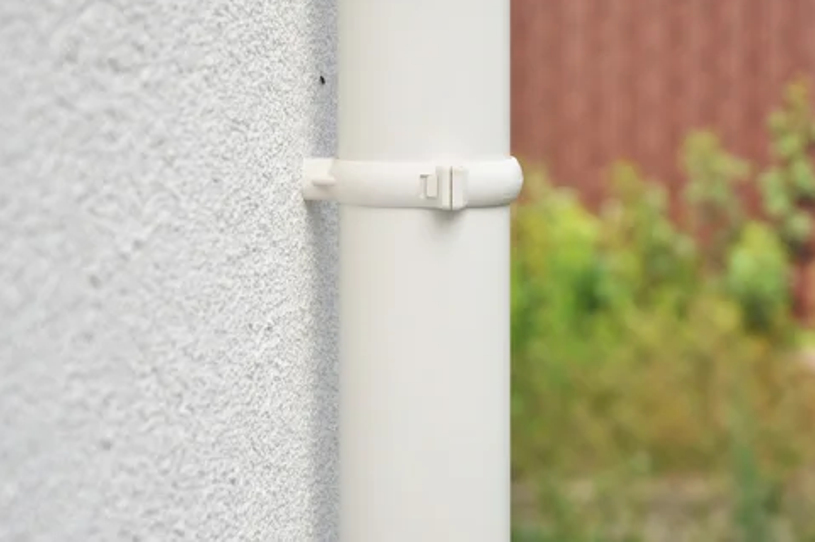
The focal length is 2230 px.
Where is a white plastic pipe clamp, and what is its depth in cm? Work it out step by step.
Location: (412, 183)
Endpoints: (302, 182), (521, 185)
Size in pixels = sqrt((521 - 302)^2 + (185 - 182)^2) = 219 px
Physical size: about 11.5 cm
Depth = focal length * physical size / size in pixels = 2230 * 11.5 / 219 = 117.1 cm
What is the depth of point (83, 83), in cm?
106.4
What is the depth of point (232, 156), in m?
1.125
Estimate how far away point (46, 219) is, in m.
1.056
